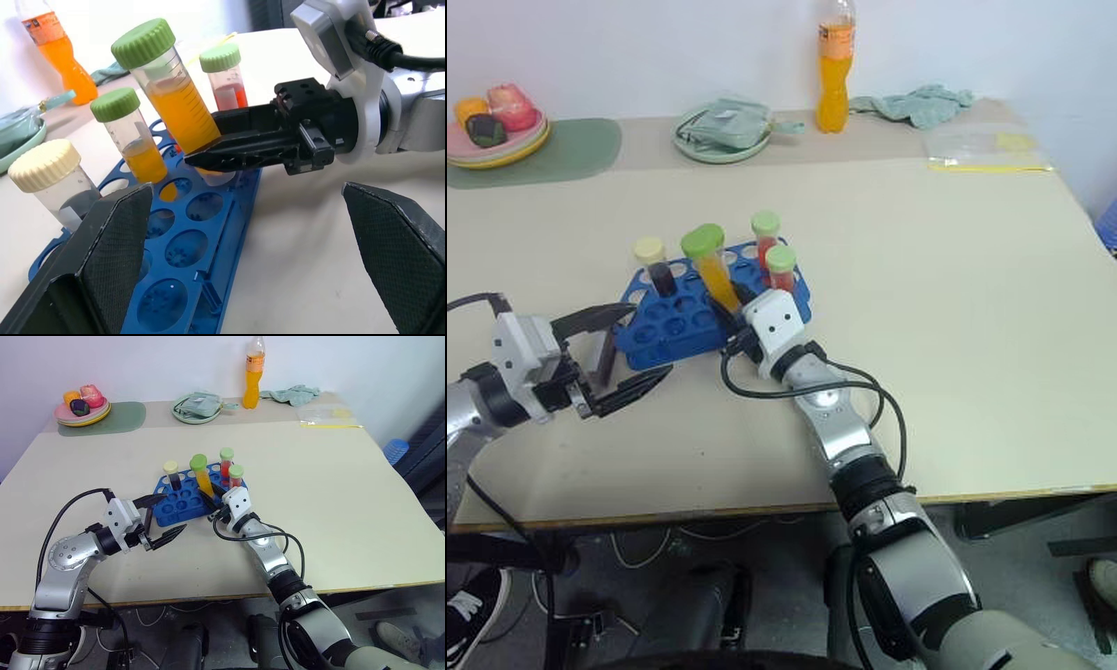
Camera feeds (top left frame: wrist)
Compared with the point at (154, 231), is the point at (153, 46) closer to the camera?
Yes.

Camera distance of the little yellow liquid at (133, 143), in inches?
8 inches.

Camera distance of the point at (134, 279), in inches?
3 inches.

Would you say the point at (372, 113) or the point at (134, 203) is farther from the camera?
The point at (372, 113).

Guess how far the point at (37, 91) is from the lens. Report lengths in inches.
24 inches.

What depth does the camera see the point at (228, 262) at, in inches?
7 inches.

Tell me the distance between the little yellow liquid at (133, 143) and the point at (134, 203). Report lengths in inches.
5 inches.

